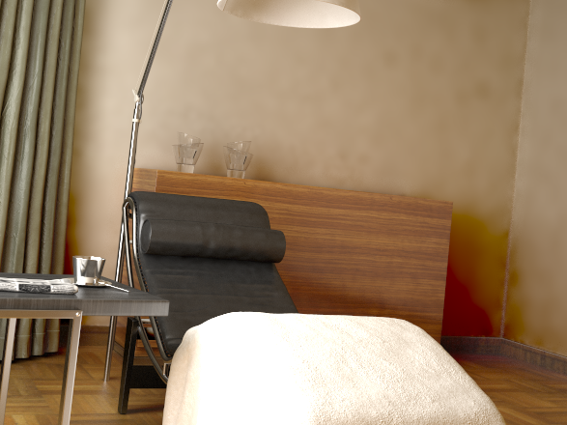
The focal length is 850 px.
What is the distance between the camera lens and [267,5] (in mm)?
2806

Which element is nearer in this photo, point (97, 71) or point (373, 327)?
point (373, 327)

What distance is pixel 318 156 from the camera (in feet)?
15.7

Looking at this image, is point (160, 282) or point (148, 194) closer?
point (160, 282)

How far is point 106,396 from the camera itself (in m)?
3.36

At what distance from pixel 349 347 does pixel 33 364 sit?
1955mm

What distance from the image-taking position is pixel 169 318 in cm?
295

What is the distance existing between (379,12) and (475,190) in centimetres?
126

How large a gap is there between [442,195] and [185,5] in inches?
75.8

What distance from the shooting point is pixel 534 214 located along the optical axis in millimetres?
5208

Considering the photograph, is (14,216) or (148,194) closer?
(148,194)

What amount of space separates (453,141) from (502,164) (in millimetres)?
400

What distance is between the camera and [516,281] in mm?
5318

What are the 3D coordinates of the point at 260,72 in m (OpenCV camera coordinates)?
(-0.13, -0.76, 4.58)

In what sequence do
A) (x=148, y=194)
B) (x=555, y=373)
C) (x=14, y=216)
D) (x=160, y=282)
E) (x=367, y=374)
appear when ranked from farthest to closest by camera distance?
(x=555, y=373) → (x=14, y=216) → (x=148, y=194) → (x=160, y=282) → (x=367, y=374)

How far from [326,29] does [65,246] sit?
1.89 meters

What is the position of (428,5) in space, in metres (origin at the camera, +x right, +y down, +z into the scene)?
(0.87, -1.24, 5.02)

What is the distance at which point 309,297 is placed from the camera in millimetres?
4302

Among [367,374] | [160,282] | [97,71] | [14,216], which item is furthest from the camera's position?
[97,71]

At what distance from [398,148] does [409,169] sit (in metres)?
0.15

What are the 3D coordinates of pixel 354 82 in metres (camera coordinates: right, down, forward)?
(0.41, -0.74, 4.84)

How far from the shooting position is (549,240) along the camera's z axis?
5.09 meters

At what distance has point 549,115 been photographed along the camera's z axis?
16.9 feet
